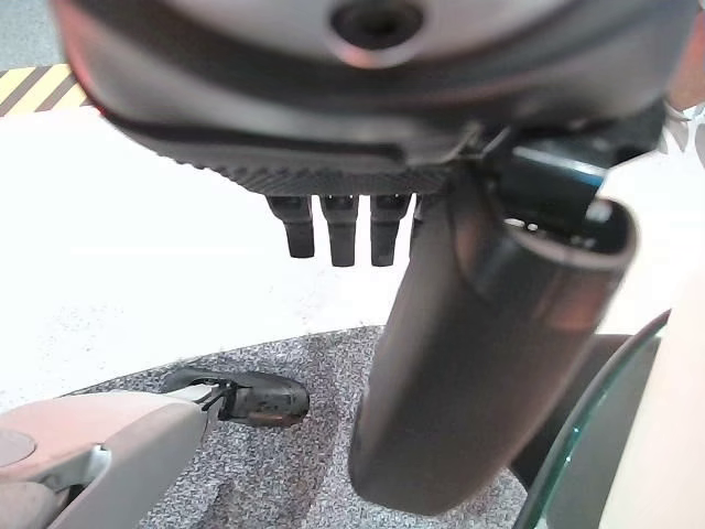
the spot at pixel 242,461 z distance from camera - 47.0 centimetres.
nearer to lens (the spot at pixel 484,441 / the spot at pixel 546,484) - The spot at pixel 484,441.
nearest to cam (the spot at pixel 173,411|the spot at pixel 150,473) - The spot at pixel 150,473.
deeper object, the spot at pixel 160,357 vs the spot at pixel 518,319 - The spot at pixel 160,357.
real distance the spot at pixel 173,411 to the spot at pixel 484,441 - 27.3 centimetres.
